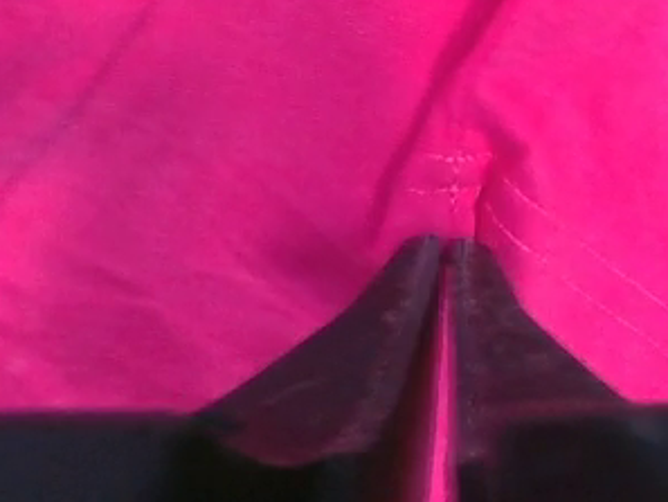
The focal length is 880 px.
**Question:** how far away is the surface at (x=538, y=356) from the camera in this shot
I need it in m.
**Answer:** 0.091 metres

**Question:** Can you tell how far the surface at (x=300, y=300) is from the camera in m?
**Answer:** 0.163 metres

**Question:** which of the surface at (x=390, y=187) and the surface at (x=516, y=338) does the camera see from farther away
**Answer:** the surface at (x=390, y=187)

**Question:** Report the depth value at the surface at (x=381, y=282). I need it in m.
**Answer:** 0.122 metres

**Question:** Could you estimate how far the surface at (x=316, y=307) is from the camera in m?
**Answer:** 0.164 metres

**Question:** What's the 3D distance the surface at (x=381, y=282) to the surface at (x=390, y=187) in m?
**Answer:** 0.035 metres

**Question:** Let me know the depth of the surface at (x=46, y=208). I need it in m.
**Answer:** 0.151 metres

